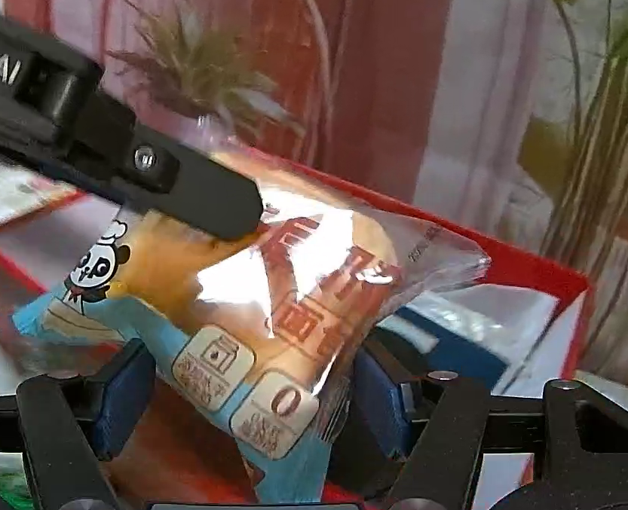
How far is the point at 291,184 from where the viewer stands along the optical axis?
0.526 feet

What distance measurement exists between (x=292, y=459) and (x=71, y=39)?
851 mm

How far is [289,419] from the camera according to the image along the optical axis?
0.126 m

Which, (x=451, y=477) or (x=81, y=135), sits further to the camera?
(x=81, y=135)

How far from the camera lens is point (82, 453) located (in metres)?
0.069

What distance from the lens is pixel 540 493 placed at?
0.201 feet

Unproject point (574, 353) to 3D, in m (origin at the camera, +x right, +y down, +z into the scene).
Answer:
(0.129, 0.050, 0.254)

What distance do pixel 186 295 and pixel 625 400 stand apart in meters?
0.434

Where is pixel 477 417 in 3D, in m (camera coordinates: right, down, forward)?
(0.026, 0.026, 0.084)

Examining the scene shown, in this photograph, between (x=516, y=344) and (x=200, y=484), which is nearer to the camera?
(x=200, y=484)

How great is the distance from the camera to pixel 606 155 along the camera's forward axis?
0.436m

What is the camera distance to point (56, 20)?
789 millimetres

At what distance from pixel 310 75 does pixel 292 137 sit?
7.7cm

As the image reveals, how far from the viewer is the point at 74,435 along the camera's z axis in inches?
2.87

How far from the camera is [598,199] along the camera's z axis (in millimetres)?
455

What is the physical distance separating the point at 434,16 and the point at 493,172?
0.154 metres

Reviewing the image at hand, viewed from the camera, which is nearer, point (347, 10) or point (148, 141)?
point (148, 141)

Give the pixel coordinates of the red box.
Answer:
[543, 285]
